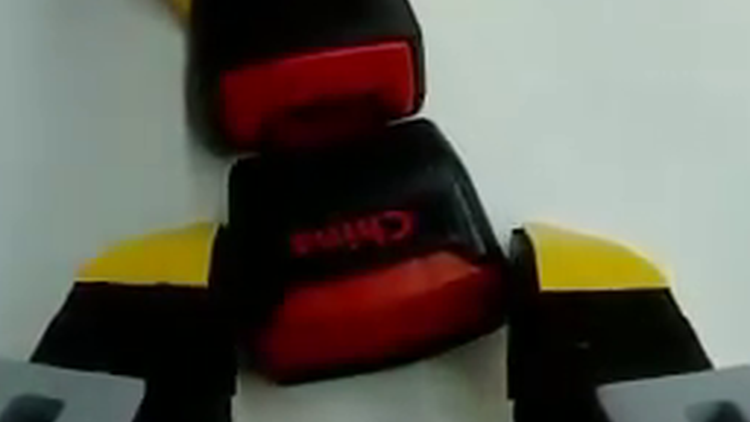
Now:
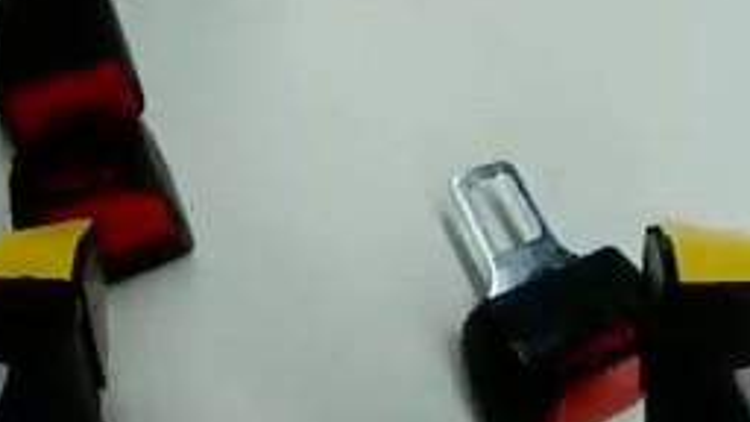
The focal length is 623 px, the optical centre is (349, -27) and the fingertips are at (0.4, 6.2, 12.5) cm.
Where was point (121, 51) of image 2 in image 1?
[396, 21]
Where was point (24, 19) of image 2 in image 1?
out of view
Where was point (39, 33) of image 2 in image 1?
out of view
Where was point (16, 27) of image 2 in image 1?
out of view
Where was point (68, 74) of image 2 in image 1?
[316, 53]
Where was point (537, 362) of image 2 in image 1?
out of view
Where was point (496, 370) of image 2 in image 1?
out of view
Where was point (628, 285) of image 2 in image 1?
out of view
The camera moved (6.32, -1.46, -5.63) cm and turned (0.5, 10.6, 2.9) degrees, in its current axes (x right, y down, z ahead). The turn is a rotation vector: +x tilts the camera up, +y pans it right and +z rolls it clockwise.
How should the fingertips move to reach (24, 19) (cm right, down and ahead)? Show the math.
Same point in image 1: out of view, so can't triangulate
Depth by eye: about 21.0 cm
Right of the camera: about -12.1 cm
Down from the camera: about 1.7 cm
From the fingertips = (right, down, depth) - fingertips = (-12.1, 1.7, 21.0) - (0.4, 6.2, 12.5) = (-12.5, -4.5, 8.5) cm
If I closed now, would that point be between the fingertips? no
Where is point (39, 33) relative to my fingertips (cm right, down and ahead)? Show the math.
Same point in image 1: out of view, so can't triangulate
Depth by eye: about 20.3 cm
Right of the camera: about -11.1 cm
Down from the camera: about 2.2 cm
From the fingertips = (right, down, depth) - fingertips = (-11.1, 2.2, 20.3) - (0.4, 6.2, 12.5) = (-11.5, -4.0, 7.8) cm
If I closed now, would that point be between the fingertips? no
